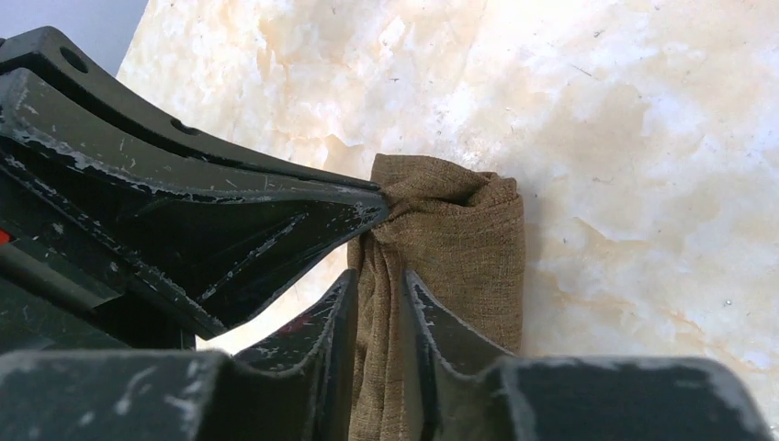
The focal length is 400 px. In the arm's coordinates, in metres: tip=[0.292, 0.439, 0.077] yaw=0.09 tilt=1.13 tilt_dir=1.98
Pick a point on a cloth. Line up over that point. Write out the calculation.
Cloth: at (450, 236)
Where the gripper would land: (444, 280)
Error right in the image ≈ 0.018 m
Error up in the image ≈ 0.017 m
Image right, in the arm's axes = (cos(yaw), sin(yaw)) = (cos(0.09), sin(0.09)) = (0.996, 0.090)
Image up, in the arm's axes = (-sin(yaw), cos(yaw)) = (-0.090, 0.996)
Move = error right * image right + error up * image up = 0.018 * (0.996, 0.090) + 0.017 * (-0.090, 0.996) = (0.016, 0.019) m
Target = tip + move = (0.292, 0.439) + (0.016, 0.019) = (0.308, 0.458) m
Distance to move = sqrt(0.016^2 + 0.019^2) = 0.025 m
Already lined up (within 0.02 m)? 0.025 >= 0.02, so no
